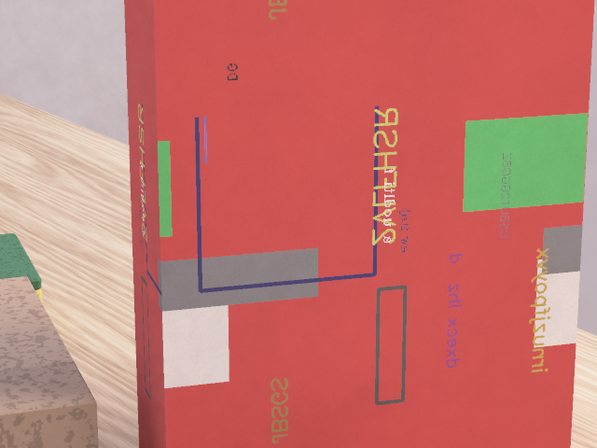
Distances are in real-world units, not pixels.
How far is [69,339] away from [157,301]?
8.71 inches

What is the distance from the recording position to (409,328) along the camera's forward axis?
1.967 ft

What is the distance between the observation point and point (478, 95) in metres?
0.581

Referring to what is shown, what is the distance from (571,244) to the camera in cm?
61.0

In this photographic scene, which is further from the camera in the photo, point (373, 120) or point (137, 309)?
point (137, 309)

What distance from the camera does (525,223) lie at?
60.1 centimetres

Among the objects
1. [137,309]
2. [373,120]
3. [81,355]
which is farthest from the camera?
[81,355]

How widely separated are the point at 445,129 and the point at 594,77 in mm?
1560

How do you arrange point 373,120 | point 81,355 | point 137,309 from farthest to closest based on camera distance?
point 81,355 > point 137,309 > point 373,120

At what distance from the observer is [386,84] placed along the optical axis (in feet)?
1.866

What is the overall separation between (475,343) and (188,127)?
0.493 feet

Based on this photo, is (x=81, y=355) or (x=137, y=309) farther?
(x=81, y=355)

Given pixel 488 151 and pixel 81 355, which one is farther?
pixel 81 355

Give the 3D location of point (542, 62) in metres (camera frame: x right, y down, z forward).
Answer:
(0.094, -0.062, 0.584)

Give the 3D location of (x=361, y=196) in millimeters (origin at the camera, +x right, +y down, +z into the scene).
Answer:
(24, -11, 578)

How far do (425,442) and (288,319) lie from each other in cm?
8.3

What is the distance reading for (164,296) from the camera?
22.32 inches

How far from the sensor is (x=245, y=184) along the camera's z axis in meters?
0.564

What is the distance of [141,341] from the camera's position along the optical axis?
620 millimetres

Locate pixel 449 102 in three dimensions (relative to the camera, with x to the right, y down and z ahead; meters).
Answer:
(0.058, -0.046, 0.578)

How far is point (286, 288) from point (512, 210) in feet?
0.314

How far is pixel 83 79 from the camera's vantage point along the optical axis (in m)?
4.332

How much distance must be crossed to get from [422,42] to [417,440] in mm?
162
